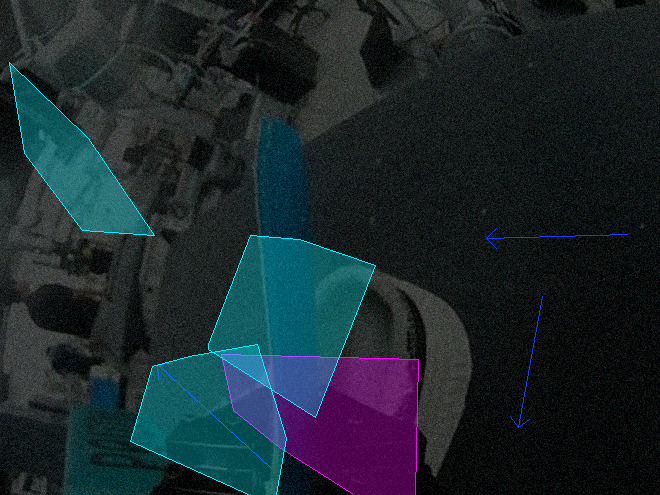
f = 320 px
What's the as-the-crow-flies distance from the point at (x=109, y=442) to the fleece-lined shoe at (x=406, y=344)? 15.2 inches.
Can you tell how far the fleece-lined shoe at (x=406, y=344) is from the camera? 4.0 inches.
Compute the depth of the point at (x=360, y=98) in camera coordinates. 60.6 inches.
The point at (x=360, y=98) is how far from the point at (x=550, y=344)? 65.2 inches.
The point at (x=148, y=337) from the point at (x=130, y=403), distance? 12.1 inches.
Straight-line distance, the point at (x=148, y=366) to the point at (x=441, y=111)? 25.0 inches.
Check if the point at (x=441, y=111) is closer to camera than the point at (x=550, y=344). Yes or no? No.
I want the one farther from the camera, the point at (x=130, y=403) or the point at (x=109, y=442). The point at (x=130, y=403).
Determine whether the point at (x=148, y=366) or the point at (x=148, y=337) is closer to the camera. The point at (x=148, y=366).
